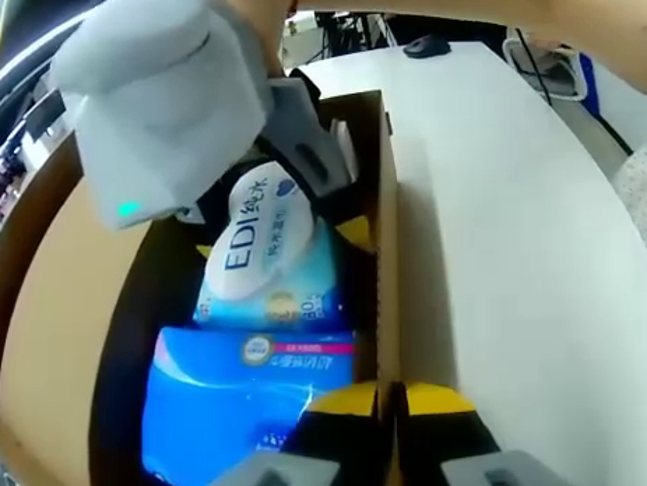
Q: What depth would a depth sensor at the camera report for the spot at (425, 292) (m)? Format: JSON
A: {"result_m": 0.18}
Q: What's the depth of the spot at (266, 256) in this frame (m)? Format: JSON
A: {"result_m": 0.17}
Q: i need the depth for the spot at (524, 240)
Give it in m. Format: JSON
A: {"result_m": 0.18}
